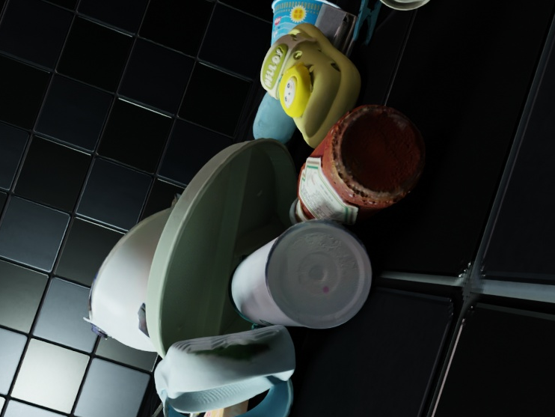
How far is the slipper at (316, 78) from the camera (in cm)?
70.4
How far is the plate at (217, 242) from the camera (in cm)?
63.0
